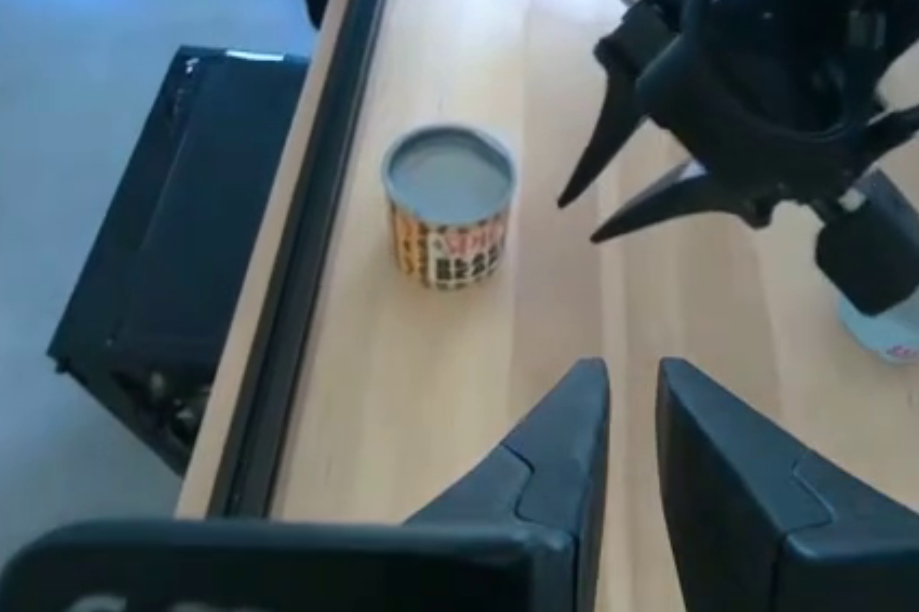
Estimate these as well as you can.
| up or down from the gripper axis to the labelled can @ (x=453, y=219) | Down. |
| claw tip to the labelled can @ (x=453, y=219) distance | 235 mm. |
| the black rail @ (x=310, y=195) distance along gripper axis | 271 mm. |
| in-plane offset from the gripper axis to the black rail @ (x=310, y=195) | 149 mm left; 37 mm down. |
